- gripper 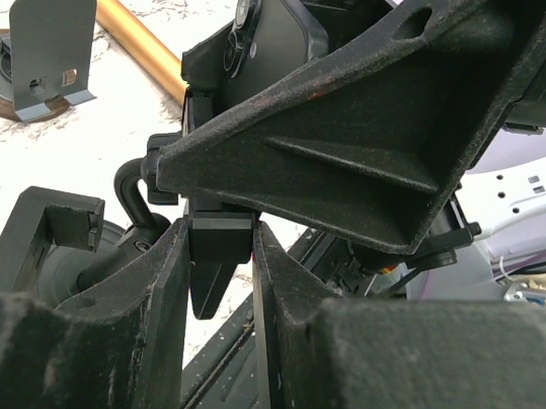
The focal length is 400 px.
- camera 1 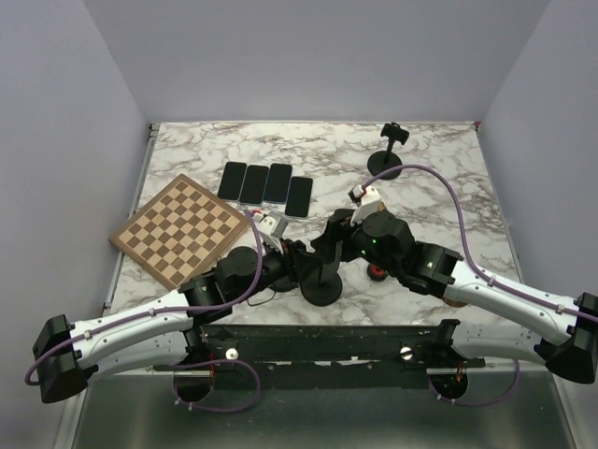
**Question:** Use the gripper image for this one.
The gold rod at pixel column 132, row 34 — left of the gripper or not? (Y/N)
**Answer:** Y

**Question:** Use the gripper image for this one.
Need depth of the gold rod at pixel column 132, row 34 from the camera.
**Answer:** approximately 411 mm

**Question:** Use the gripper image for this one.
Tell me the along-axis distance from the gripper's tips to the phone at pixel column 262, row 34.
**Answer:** approximately 47 mm

